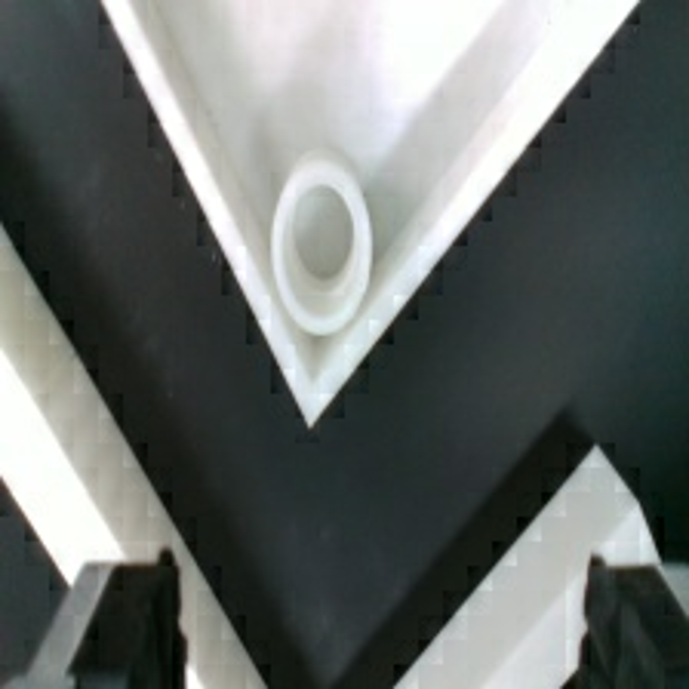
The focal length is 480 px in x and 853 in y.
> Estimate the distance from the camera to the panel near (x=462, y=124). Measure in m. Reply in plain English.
The panel near (x=462, y=124) has a depth from the camera of 0.179 meters.
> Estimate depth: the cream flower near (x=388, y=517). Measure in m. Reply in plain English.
I can't tell, because I don't see any cream flower.
